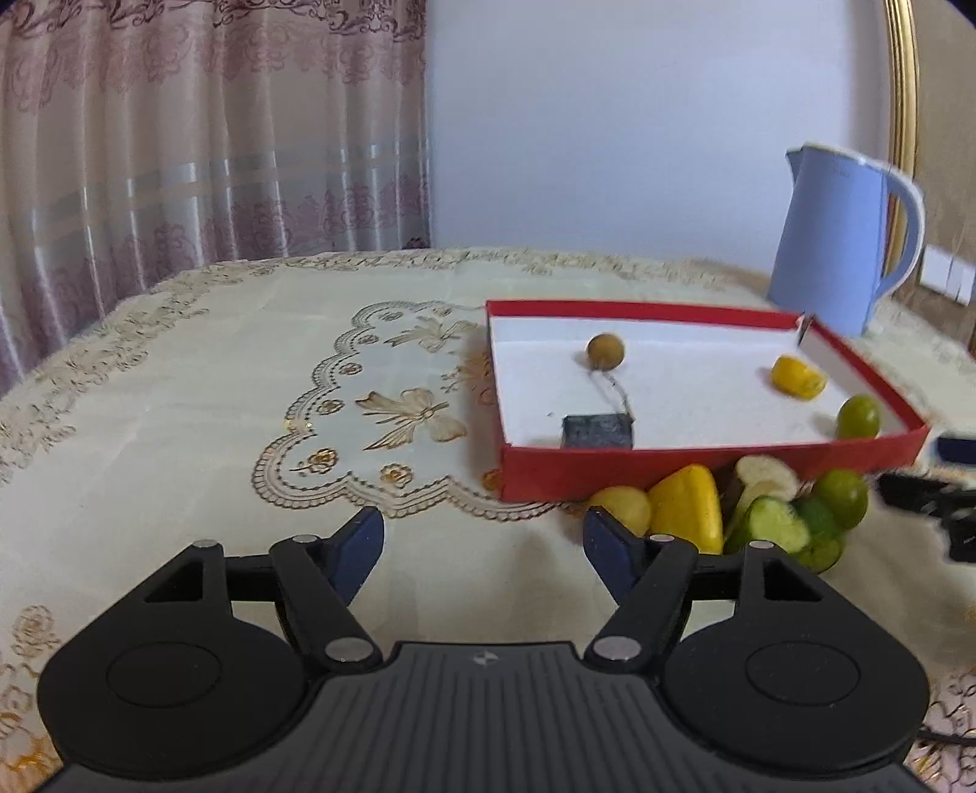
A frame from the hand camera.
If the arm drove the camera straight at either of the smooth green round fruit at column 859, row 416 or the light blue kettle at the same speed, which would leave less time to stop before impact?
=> the smooth green round fruit
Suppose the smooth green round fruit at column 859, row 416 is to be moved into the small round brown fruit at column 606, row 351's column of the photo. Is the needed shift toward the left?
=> yes
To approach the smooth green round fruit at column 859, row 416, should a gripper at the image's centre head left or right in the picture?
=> right
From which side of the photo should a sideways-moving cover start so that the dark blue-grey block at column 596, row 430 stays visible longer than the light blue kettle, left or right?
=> right
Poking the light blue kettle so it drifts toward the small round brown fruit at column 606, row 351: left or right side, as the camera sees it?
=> right
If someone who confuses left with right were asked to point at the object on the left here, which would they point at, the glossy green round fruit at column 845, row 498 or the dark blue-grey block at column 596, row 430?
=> the glossy green round fruit
